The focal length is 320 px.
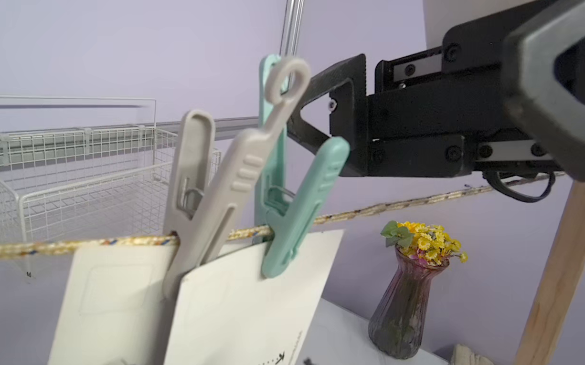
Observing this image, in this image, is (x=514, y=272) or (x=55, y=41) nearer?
(x=55, y=41)

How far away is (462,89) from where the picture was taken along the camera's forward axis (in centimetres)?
18.1

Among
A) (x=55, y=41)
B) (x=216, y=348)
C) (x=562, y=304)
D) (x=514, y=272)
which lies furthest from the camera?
(x=514, y=272)

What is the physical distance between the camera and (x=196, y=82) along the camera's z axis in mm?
586

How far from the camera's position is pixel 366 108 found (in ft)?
0.680

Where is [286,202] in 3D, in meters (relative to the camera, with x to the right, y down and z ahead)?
(-0.003, 0.007, 0.116)

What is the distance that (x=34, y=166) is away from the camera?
0.352 meters

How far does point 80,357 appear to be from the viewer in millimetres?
81

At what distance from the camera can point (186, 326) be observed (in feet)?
0.331

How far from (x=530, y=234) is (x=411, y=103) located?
2.175ft

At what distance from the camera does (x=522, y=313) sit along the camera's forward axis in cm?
75.0

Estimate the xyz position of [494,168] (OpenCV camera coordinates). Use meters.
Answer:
(0.096, -0.006, 0.184)

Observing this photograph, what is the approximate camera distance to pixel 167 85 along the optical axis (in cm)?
52.8

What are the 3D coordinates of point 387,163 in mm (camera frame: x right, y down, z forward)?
(52, -9, 204)

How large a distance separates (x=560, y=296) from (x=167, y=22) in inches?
24.40

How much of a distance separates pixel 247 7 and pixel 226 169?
674mm

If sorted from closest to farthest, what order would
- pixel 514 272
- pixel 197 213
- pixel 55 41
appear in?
1. pixel 197 213
2. pixel 55 41
3. pixel 514 272

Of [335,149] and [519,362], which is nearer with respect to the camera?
[335,149]

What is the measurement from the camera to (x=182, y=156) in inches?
3.95

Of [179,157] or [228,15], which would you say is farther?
[228,15]

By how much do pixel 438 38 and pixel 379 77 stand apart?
34 mm

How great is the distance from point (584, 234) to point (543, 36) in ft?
1.330

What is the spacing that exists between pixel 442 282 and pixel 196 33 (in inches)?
28.48
